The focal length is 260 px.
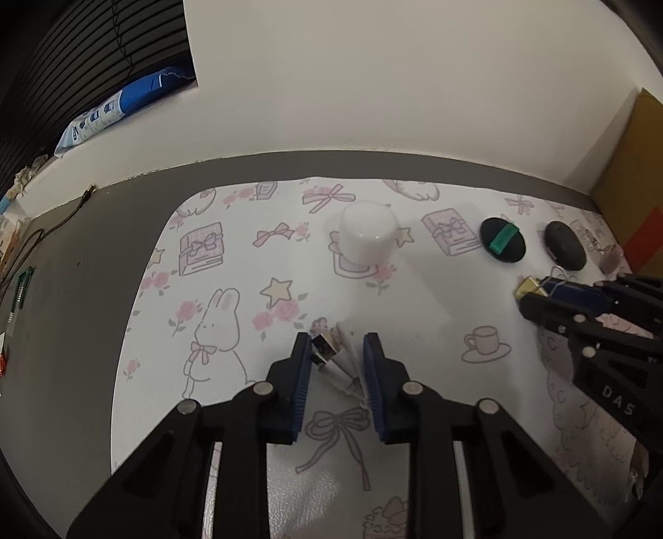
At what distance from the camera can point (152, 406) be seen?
0.335ft

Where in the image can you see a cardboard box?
(634, 174)

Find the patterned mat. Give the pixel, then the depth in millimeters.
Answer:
(216, 290), 144 millimeters

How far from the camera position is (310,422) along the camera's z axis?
0.11 metres

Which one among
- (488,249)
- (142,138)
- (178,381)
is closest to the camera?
(178,381)

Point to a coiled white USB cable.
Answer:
[337, 362]

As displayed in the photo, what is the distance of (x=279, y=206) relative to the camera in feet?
0.60

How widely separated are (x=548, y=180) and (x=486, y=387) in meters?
0.29

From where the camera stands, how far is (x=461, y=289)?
145 mm

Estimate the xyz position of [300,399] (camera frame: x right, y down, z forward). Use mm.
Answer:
(-13, 44, 80)

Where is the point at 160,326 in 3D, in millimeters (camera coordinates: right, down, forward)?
(-112, 33, 129)

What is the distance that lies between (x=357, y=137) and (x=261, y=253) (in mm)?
146

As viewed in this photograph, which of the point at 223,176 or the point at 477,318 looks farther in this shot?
the point at 223,176

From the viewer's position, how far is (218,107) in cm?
17.8

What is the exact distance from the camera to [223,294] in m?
0.14

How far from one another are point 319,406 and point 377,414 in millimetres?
45

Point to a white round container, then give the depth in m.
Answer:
(366, 235), 0.136 m

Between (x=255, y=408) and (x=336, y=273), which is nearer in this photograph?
(x=255, y=408)

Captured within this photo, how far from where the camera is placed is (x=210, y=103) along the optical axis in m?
0.17

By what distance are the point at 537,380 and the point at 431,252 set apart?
0.11 m

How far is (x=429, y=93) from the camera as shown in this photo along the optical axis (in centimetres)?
17.2
